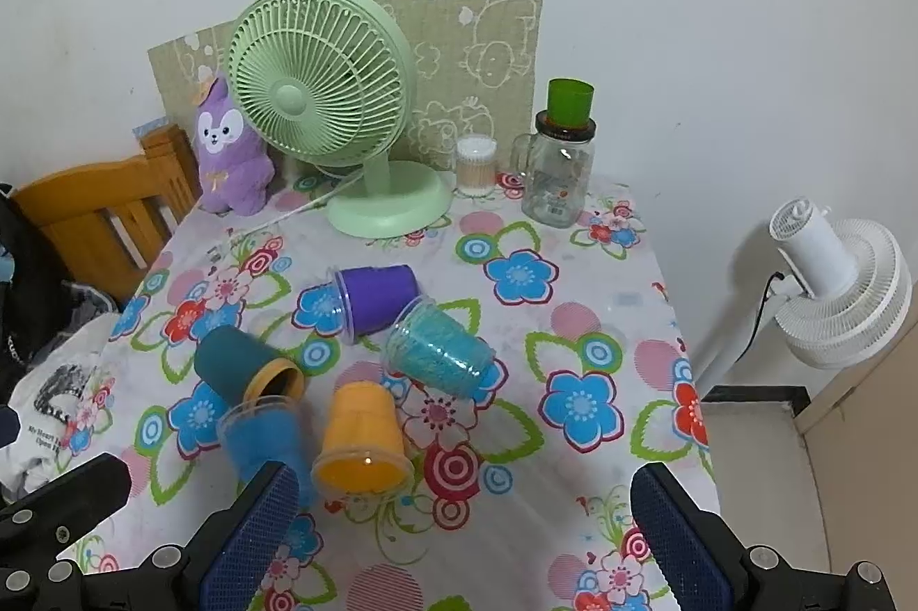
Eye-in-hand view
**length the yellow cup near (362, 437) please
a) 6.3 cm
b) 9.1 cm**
b

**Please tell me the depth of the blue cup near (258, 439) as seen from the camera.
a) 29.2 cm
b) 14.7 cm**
a

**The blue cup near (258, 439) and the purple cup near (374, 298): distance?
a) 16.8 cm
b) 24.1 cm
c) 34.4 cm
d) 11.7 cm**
a

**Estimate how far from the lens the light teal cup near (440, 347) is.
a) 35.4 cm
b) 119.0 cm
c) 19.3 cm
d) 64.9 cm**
a

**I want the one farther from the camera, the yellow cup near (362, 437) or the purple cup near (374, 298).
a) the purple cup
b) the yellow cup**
a

